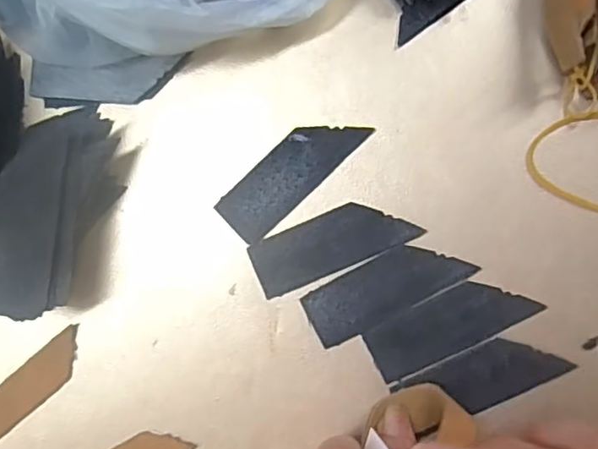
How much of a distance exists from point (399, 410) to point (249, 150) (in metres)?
0.117

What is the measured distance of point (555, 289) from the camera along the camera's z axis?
0.230m

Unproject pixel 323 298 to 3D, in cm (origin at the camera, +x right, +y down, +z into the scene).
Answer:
(1.0, 2.9, 23.5)

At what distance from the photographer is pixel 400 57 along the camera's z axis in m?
0.237

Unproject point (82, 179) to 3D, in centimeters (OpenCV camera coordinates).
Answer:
(-8.3, -1.7, 22.5)

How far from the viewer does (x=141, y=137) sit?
24.5 centimetres

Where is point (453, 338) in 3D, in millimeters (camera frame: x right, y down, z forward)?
(60, 44, 231)

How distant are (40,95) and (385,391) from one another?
18.6cm

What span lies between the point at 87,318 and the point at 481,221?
0.163 meters

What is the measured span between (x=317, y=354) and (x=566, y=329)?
9.6 centimetres

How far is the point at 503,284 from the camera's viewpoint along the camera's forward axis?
23.1cm

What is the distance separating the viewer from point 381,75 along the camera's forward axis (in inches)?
9.34

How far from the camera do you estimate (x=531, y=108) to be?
0.233m

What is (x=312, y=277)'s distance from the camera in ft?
0.773

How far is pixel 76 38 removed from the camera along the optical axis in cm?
23.2

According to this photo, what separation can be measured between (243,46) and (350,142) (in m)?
0.061

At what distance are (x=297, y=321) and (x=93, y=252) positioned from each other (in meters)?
0.089

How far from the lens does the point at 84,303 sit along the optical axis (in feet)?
0.798

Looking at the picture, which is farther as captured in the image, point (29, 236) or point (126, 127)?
point (126, 127)
